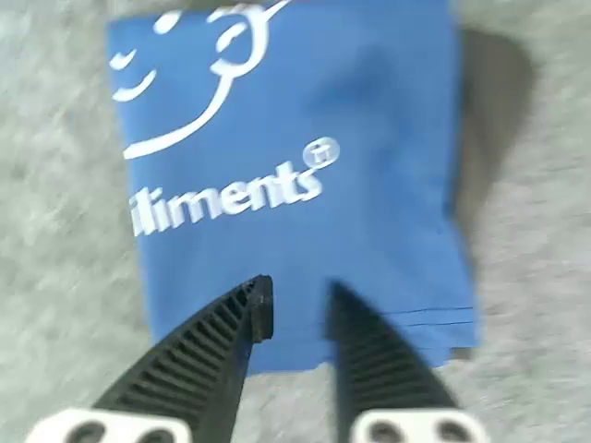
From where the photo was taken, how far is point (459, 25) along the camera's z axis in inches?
8.06

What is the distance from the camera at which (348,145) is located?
7.14 inches

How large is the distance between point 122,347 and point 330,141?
0.170 meters

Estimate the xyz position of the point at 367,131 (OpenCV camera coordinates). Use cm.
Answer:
(2.7, -3.9, 17.9)

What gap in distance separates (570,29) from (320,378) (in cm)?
23.6

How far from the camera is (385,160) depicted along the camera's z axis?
7.12 inches

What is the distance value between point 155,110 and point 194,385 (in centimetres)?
12.8

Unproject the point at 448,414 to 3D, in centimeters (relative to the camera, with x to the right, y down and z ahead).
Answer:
(2.6, 3.6, 7.7)

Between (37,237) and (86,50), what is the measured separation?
9.9 centimetres

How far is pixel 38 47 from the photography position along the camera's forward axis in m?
0.193

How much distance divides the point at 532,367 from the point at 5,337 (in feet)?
1.044

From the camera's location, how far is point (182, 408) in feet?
0.266

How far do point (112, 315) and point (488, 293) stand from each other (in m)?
0.219

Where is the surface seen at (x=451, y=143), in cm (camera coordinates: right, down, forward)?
(6.2, -3.3, 17.6)

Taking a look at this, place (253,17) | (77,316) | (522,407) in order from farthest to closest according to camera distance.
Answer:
1. (522,407)
2. (77,316)
3. (253,17)

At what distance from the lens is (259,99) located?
177 mm

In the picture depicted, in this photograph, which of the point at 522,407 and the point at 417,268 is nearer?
the point at 417,268

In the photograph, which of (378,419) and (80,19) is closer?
(378,419)

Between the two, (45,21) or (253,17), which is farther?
(45,21)

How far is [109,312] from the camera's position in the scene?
234 mm

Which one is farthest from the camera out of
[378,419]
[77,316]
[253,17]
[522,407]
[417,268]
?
[522,407]

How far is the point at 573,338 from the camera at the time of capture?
0.861 ft

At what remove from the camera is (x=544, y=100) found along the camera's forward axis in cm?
21.8
